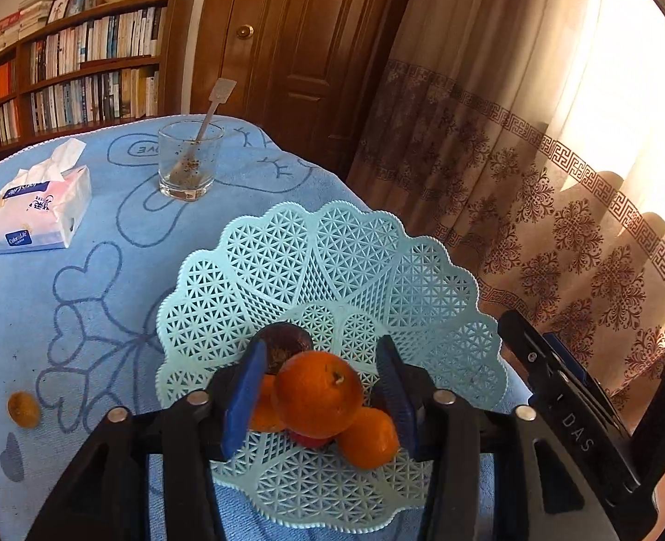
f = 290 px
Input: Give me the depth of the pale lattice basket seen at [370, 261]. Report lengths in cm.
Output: 23.1 centimetres
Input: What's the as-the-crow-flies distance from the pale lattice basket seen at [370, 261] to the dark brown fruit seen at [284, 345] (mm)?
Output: 103 millimetres
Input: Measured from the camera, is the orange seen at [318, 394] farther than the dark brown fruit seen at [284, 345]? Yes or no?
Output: no
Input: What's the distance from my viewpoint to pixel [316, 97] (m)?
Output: 1.113 metres
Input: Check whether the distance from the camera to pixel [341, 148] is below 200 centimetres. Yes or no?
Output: yes
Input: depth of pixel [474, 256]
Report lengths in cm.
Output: 81.5 centimetres
